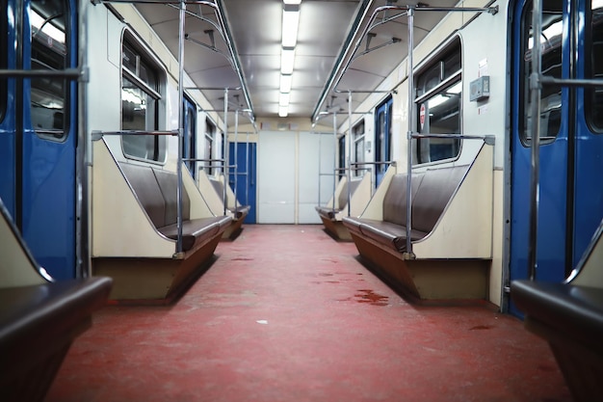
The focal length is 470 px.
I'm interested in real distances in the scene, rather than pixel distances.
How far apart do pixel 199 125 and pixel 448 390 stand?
7598 millimetres

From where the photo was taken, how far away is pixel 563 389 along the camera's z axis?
2.11 meters

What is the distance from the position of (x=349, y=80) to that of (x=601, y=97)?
5.93 metres

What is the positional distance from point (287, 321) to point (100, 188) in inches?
70.8

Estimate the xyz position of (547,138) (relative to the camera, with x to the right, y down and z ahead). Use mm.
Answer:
(1637, -416, 3102)

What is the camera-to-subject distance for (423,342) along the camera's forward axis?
9.17ft

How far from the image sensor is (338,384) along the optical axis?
216 cm

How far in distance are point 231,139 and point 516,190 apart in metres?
10.2

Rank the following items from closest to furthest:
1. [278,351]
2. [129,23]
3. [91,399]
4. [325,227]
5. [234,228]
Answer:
[91,399], [278,351], [129,23], [234,228], [325,227]

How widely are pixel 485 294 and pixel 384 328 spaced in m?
1.26

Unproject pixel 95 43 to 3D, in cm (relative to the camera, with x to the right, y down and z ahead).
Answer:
(-166, -127, 376)

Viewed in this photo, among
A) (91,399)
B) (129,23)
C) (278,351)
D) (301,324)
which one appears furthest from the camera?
(129,23)

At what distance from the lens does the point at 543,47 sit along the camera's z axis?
335 centimetres

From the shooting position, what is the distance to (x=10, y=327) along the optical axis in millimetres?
1253

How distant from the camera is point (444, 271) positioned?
12.6ft

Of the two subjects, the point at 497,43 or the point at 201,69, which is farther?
the point at 201,69

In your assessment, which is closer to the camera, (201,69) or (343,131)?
(201,69)

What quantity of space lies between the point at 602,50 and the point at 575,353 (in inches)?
81.9

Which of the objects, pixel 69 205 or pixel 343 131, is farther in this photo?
pixel 343 131

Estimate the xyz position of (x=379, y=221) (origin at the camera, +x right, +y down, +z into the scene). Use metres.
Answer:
(0.99, 0.26, 5.95)

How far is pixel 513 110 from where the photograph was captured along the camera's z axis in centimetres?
355

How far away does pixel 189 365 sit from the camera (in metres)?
2.37

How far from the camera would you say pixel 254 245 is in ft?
25.7
